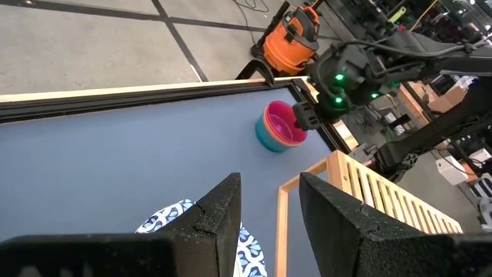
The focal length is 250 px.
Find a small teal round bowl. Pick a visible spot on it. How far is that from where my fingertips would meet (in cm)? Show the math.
Where the fingertips would meet: at (271, 184), depth: about 11.0 cm
Small teal round bowl: at (269, 141), depth: about 58.0 cm
Forward = object depth - fingertip depth = 58.0 - 11.0 = 47.0 cm
Right of the fingertips: about 3.9 cm
Down from the fingertips: about -1.8 cm
Total distance = sqrt(forward^2 + right^2 + down^2) = sqrt(47.0^2 + 3.9^2 + (-1.8)^2) = 47.2 cm
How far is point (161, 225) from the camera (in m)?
0.304
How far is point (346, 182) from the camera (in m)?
0.403
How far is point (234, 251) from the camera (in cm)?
8.7
